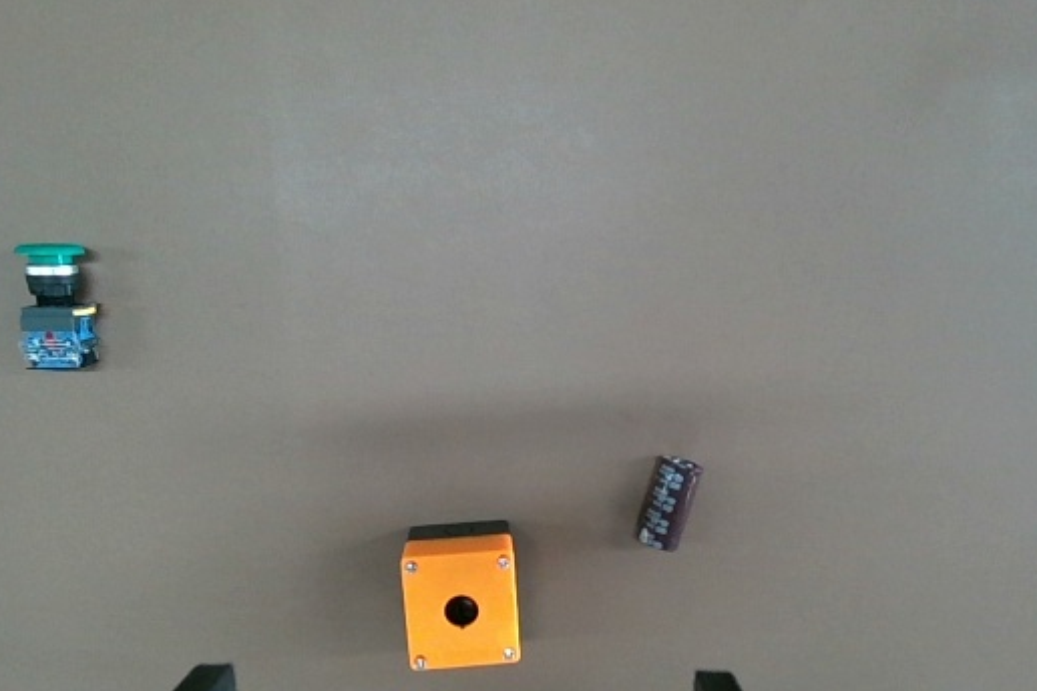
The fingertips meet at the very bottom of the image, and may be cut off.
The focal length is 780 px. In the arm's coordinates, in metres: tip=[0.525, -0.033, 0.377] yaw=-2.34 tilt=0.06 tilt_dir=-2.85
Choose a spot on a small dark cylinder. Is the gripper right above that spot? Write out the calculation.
Small dark cylinder: pixel (670, 503)
Going straight down, the gripper lands at: (473, 414)
Offset right in the image ~ 0.133 m
Offset up in the image ~ -0.063 m
Image right, in the arm's axes = (cos(yaw), sin(yaw)) = (cos(-2.34), sin(-2.34)) = (-0.696, -0.718)
Image up, in the arm's axes = (-sin(yaw), cos(yaw)) = (0.718, -0.696)
Move = offset right * image right + offset up * image up = 0.133 * (-0.696, -0.718) + (-0.063) * (0.718, -0.696) = (-0.138, -0.052) m
Target = tip + move = (0.525, -0.033) + (-0.138, -0.052) = (0.387, -0.085) m
Distance to move = sqrt((-0.138)**2 + (-0.052)**2) = 0.147 m
Lined up (within 0.02 m)? 0.147 >= 0.02, so no
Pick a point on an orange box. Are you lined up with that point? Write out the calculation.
Orange box: pixel (461, 595)
Going straight down, the gripper lands at: (473, 414)
Offset right in the image ~ -0.010 m
Offset up in the image ~ -0.109 m
Image right, in the arm's axes = (cos(yaw), sin(yaw)) = (cos(-2.34), sin(-2.34)) = (-0.696, -0.718)
Image up, in the arm's axes = (-sin(yaw), cos(yaw)) = (0.718, -0.696)
Move = offset right * image right + offset up * image up = -0.010 * (-0.696, -0.718) + (-0.109) * (0.718, -0.696) = (-0.071, 0.083) m
Target = tip + move = (0.525, -0.033) + (-0.071, 0.083) = (0.454, 0.050) m
Distance to move = sqrt((-0.071)**2 + 0.083**2) = 0.109 m
Lined up (within 0.02 m)? 0.109 >= 0.02, so no
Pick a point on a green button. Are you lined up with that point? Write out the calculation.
Green button: pixel (57, 304)
Going straight down, the gripper lands at: (473, 414)
Offset right in the image ~ -0.260 m
Offset up in the image ~ 0.081 m
Image right, in the arm's axes = (cos(yaw), sin(yaw)) = (cos(-2.34), sin(-2.34)) = (-0.696, -0.718)
Image up, in the arm's axes = (-sin(yaw), cos(yaw)) = (0.718, -0.696)
Move = offset right * image right + offset up * image up = -0.260 * (-0.696, -0.718) + 0.081 * (0.718, -0.696) = (0.239, 0.130) m
Target = tip + move = (0.525, -0.033) + (0.239, 0.130) = (0.764, 0.097) m
Distance to move = sqrt(0.239**2 + 0.130**2) = 0.272 m
Lined up (within 0.02 m)? 0.272 >= 0.02, so no
